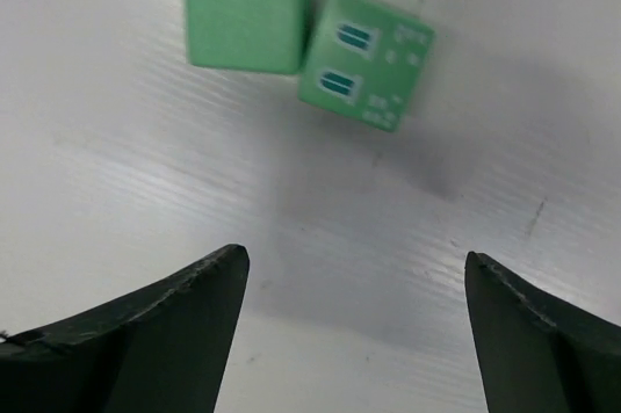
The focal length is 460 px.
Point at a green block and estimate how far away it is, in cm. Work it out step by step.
Position in the image: (369, 46)
Opposite edges: (343, 114), (385, 6)
Size in pixels = sqrt((385 - 343)^2 + (114 - 6)^2) = 116 px
Real size ≈ 2.9 cm
Depth = focal length * real size / size in pixels = 460 * 2.9 / 116 = 11.5 cm
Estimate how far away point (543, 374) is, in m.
0.08
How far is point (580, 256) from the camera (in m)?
0.18
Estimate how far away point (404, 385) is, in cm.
20.6
